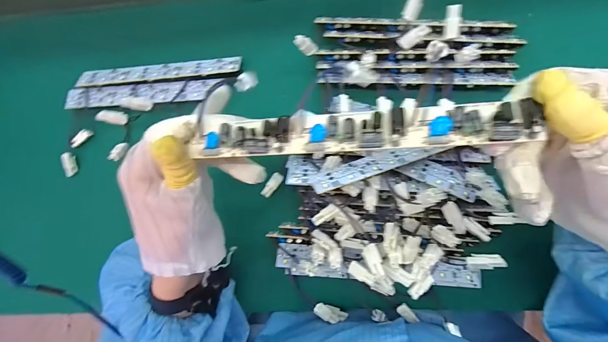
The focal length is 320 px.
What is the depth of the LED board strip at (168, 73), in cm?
35.9
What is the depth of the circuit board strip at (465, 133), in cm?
17.2
